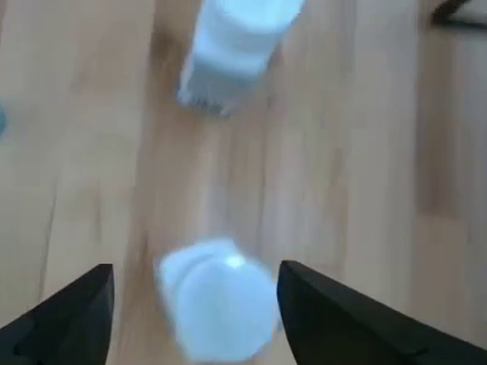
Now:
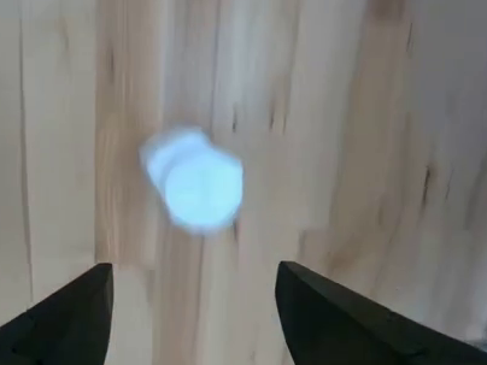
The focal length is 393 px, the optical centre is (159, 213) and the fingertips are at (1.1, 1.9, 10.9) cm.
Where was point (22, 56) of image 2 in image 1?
[49, 234]
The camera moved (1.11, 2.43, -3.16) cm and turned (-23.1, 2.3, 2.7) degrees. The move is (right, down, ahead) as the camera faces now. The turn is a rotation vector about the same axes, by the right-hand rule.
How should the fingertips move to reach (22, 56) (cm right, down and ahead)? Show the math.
Match in image 1: (49, 234)
Lens distortion: small, but the point shifts too little to triangulate reliably
Depth by eye ~ 23.5 cm
Right of the camera ~ -8.3 cm
Down from the camera ~ -9.5 cm
Offset = (right, down, depth) - fingertips = (-8.3, -9.5, 23.5) - (1.1, 1.9, 10.9) = (-9.4, -11.4, 12.6) cm
Between the fingers? no
